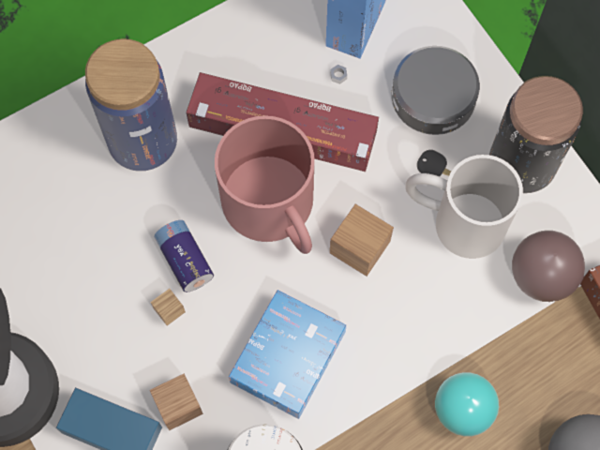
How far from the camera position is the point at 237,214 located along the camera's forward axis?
1112 mm

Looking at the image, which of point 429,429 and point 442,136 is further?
point 442,136

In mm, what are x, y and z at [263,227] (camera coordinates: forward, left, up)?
(1122, 34, -2)

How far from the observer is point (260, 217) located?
1097mm

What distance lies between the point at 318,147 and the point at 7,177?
0.31 m

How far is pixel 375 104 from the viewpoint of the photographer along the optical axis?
1.21m

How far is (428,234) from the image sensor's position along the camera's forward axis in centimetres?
116.4

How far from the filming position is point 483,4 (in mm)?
2316

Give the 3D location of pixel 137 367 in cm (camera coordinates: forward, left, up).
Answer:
(112.0, 15.1, -13.2)

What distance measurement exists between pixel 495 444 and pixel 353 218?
0.24 meters

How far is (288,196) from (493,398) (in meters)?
0.28

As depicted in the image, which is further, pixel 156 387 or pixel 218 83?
pixel 218 83

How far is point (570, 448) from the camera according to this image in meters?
1.03

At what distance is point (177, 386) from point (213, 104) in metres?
0.28

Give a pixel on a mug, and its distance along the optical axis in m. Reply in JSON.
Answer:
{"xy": [266, 177], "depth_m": 1.180}

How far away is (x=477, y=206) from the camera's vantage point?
3.837 feet

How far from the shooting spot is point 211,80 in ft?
3.87
